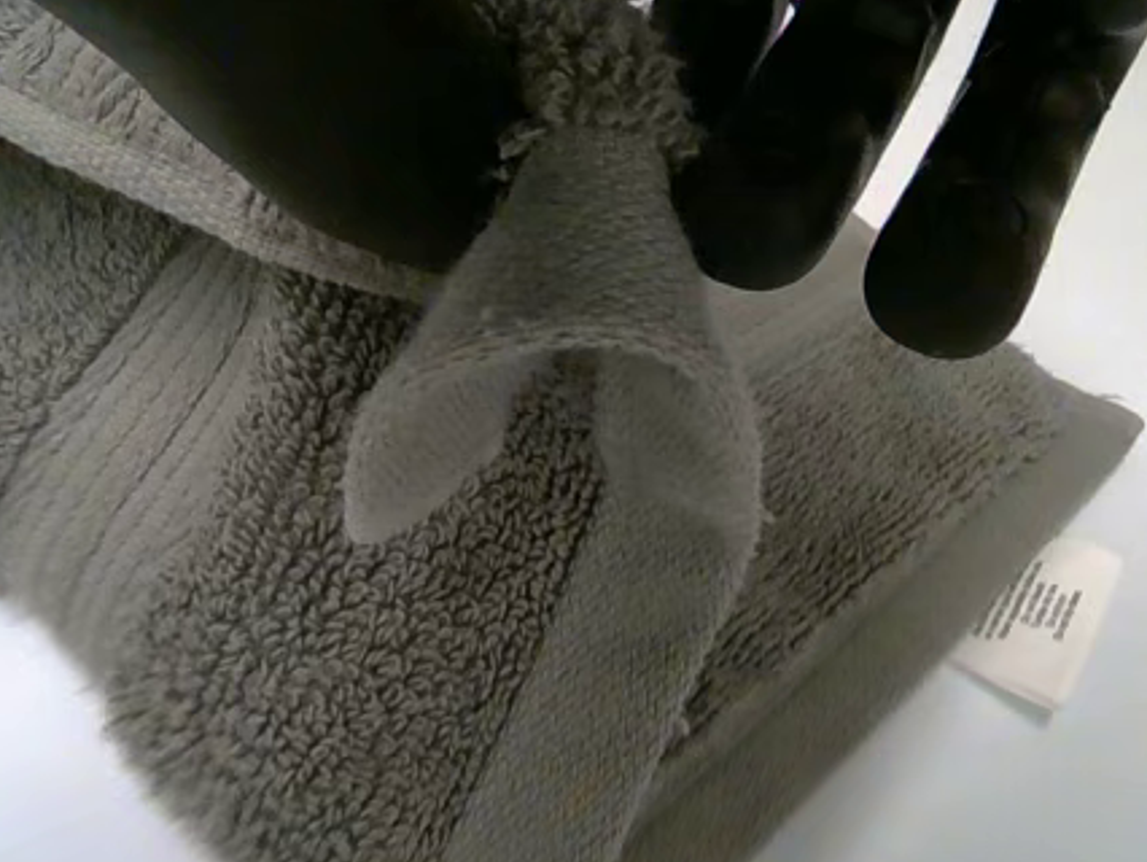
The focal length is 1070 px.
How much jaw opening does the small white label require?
2.2 cm

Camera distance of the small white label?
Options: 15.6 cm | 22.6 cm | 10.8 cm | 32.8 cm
22.6 cm

